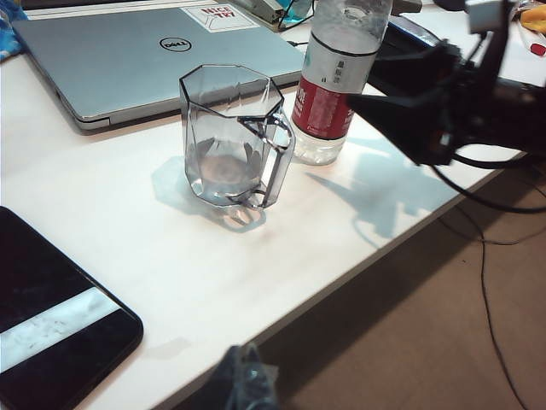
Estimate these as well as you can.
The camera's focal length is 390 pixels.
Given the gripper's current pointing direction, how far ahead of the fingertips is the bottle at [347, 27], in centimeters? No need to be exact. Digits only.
30
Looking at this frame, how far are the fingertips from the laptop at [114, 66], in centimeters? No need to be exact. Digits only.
44
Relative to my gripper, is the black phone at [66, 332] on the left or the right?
left
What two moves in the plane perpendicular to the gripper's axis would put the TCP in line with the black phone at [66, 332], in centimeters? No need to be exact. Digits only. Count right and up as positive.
[-13, -11]
